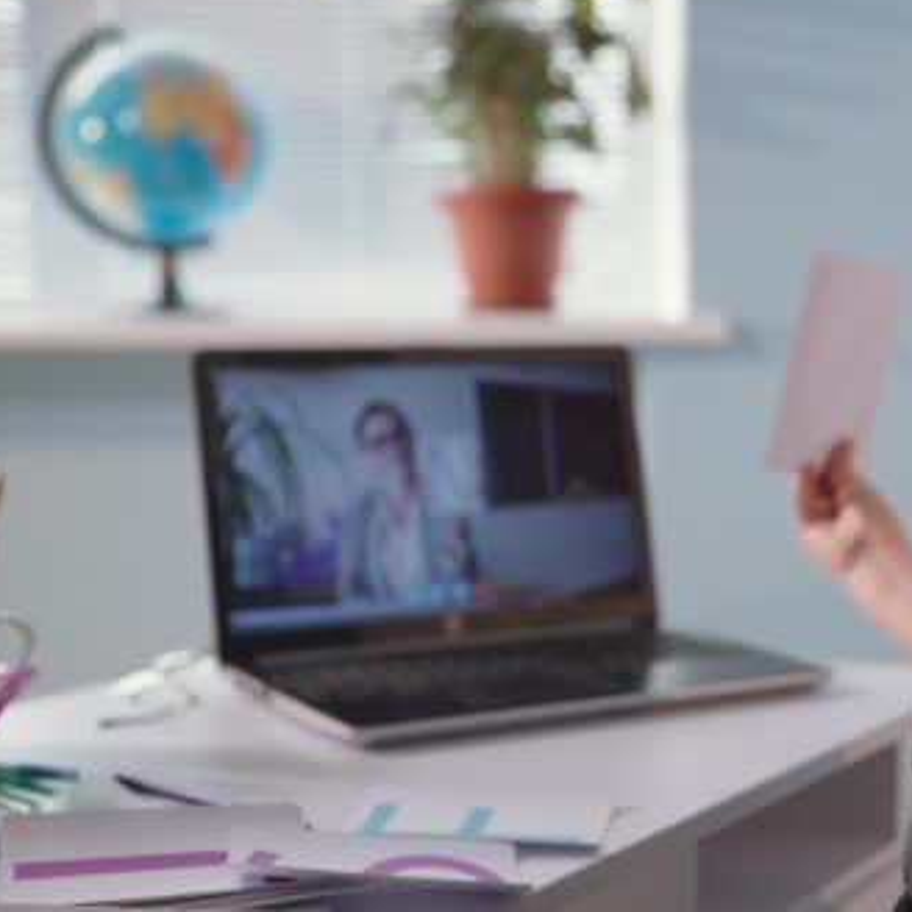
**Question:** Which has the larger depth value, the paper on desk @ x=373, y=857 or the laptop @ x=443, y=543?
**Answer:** That would be the laptop.

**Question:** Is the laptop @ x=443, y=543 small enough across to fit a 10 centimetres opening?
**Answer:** no

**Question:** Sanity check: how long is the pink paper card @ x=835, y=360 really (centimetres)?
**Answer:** I'd say 16.1 centimetres.

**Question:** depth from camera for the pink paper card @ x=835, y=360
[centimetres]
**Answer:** Looks like 198.4 centimetres.

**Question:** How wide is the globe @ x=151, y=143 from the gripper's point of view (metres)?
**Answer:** Somewhere near 0.238 metres.

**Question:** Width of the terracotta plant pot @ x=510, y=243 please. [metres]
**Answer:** Around 0.134 metres across.

